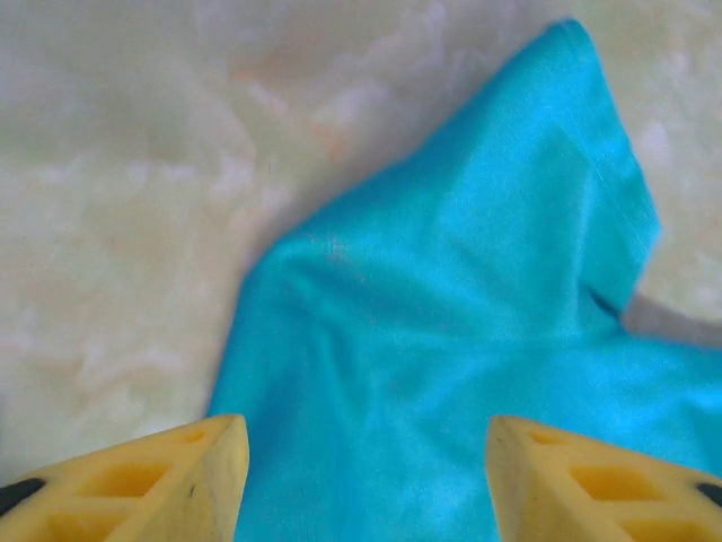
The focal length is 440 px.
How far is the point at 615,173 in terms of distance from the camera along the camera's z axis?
17.7cm

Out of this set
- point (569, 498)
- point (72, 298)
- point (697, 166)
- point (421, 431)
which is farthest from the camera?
point (697, 166)

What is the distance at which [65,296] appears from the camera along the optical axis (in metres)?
0.144

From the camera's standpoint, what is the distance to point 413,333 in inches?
6.57

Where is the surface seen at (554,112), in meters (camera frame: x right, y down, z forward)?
(0.070, -0.057, 0.158)

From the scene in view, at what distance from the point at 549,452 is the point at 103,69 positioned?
160mm

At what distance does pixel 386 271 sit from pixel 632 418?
0.139 meters

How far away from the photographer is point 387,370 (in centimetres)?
16.9

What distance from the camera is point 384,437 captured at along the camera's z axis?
17.2 centimetres

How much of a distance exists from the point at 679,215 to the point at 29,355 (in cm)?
27.2

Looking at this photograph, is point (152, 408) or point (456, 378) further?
point (456, 378)

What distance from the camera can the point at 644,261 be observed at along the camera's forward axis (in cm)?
19.1

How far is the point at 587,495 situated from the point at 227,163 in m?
0.137

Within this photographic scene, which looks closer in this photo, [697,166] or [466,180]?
[466,180]

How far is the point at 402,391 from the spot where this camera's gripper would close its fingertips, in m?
0.079

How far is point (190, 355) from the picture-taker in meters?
0.157

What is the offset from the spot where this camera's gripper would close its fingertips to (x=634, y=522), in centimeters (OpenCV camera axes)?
(3.4, 0.3, -3.8)

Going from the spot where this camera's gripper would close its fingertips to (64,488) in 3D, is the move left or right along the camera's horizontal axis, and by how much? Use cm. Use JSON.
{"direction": "left", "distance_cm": 4.3}

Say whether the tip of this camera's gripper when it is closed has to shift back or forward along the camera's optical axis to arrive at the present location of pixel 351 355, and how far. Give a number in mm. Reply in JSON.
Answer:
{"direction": "forward", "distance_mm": 70}

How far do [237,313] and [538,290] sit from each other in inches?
4.55

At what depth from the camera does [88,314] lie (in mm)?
146

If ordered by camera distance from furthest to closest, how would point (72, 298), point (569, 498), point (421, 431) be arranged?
point (421, 431) → point (72, 298) → point (569, 498)

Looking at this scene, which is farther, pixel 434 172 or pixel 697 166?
pixel 697 166

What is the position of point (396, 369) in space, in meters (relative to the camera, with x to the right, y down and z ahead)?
(0.014, 0.038, 0.170)

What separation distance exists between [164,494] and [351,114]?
135mm

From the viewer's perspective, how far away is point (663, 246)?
208 mm

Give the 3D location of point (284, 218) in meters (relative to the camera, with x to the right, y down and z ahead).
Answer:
(-0.027, -0.019, 0.160)
